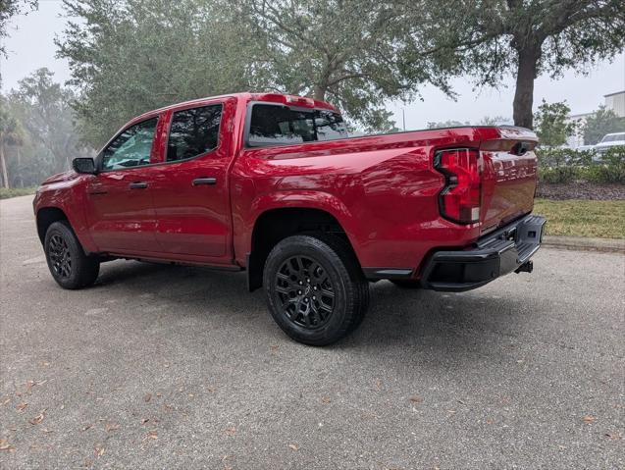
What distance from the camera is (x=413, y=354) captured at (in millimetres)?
3168

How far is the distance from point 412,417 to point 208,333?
1.92m

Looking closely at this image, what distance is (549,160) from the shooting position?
11.7 m

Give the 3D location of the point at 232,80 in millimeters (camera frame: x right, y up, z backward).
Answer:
(-2211, 4234, -12305)

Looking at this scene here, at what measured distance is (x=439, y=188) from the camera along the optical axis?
2.61 metres

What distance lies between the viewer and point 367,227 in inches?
115

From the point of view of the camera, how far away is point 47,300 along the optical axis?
488 cm

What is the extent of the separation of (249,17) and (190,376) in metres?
12.4

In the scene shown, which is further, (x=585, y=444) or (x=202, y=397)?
(x=202, y=397)

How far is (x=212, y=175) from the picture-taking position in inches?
144

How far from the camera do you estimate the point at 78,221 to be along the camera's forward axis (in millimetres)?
5035

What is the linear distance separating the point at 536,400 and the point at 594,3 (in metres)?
10.8

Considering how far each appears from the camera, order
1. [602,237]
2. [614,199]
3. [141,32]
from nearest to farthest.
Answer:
[602,237] → [614,199] → [141,32]

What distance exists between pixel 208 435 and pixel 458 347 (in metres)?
1.85

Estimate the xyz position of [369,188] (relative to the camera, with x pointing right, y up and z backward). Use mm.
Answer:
(363, 294, -2855)

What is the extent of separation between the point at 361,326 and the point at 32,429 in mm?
2334

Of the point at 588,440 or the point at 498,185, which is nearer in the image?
the point at 588,440

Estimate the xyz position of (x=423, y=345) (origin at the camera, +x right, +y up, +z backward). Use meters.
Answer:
(0.82, -0.82, -3.30)

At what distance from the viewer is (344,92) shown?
1535cm

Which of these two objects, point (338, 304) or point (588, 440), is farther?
point (338, 304)

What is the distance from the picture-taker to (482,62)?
41.7ft

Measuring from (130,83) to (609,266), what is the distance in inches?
478

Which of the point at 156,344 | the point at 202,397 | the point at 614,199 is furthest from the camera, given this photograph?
the point at 614,199
